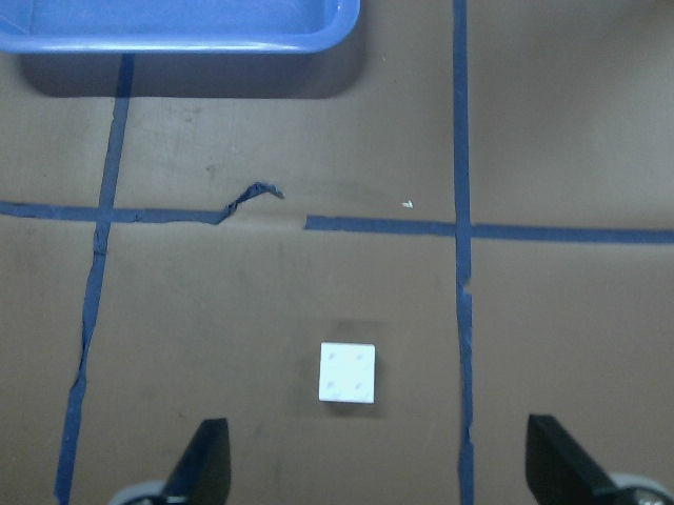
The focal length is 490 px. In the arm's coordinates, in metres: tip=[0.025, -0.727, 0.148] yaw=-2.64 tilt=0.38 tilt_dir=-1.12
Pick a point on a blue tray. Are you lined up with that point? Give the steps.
Blue tray: pixel (34, 25)
Where the gripper would land: (356, 410)
Error right in the image: about -0.229 m
Error up in the image: about 0.273 m
Image right, in the arm's axes = (cos(yaw), sin(yaw)) = (cos(-2.64), sin(-2.64)) = (-0.877, -0.481)
Image up, in the arm's axes = (-sin(yaw), cos(yaw)) = (0.481, -0.877)
Move = error right * image right + error up * image up = -0.229 * (-0.877, -0.481) + 0.273 * (0.481, -0.877) = (0.332, -0.129) m
Target = tip + move = (0.025, -0.727) + (0.332, -0.129) = (0.357, -0.856) m
Distance to move = sqrt(0.332^2 + (-0.129)^2) = 0.356 m
Lined up (within 0.02 m)? 0.356 >= 0.02, so no
